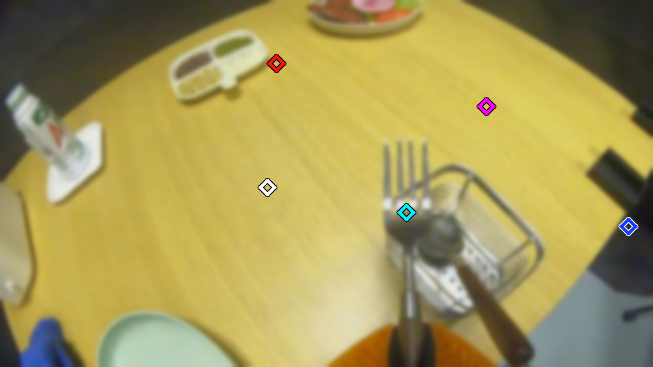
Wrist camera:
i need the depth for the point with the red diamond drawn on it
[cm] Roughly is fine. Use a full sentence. By my estimate, the point with the red diamond drawn on it is 49 cm from the camera.
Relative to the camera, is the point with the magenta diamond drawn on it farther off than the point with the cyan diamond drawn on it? Yes
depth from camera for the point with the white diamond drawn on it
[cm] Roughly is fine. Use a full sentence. Looking through the camera, the point with the white diamond drawn on it is about 36 cm away.
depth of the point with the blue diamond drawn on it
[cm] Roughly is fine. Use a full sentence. From the lens, the point with the blue diamond drawn on it is about 106 cm away.
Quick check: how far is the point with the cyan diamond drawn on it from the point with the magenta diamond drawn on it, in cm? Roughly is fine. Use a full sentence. Between the point with the cyan diamond drawn on it and the point with the magenta diamond drawn on it, the distance is 32 cm.
